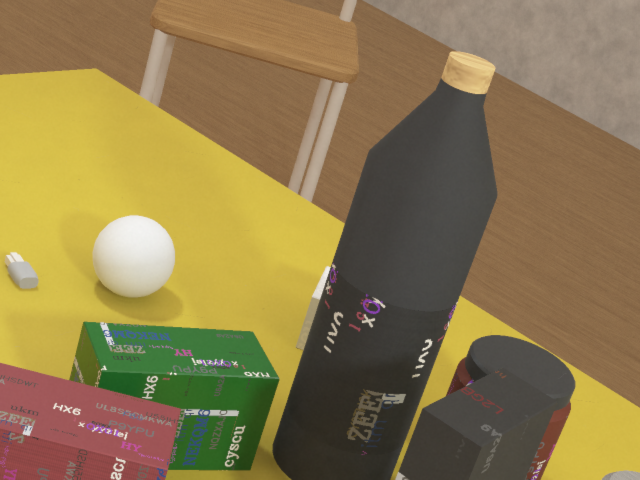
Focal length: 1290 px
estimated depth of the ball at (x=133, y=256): 101.6 cm
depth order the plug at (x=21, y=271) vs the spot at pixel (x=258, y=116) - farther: The spot at pixel (x=258, y=116)
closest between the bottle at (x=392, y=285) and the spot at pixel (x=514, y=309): The bottle at (x=392, y=285)
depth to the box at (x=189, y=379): 83.0 cm
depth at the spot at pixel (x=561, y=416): 90.7 cm
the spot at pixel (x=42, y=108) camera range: 136.3 cm
